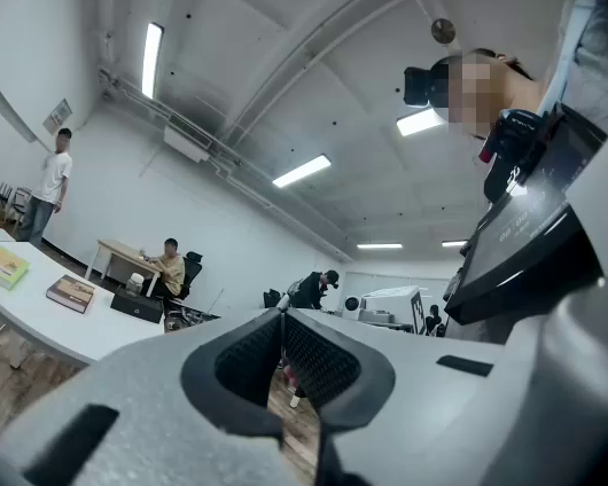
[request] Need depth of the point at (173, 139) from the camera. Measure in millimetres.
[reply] 2313 mm.
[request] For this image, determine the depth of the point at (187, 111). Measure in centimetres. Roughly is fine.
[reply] 231 cm.
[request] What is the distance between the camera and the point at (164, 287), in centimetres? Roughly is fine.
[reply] 213 cm.
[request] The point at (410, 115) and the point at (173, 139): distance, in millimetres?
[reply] 3651 mm.
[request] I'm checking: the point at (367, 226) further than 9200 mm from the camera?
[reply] No.
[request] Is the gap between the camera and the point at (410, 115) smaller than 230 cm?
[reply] Yes.
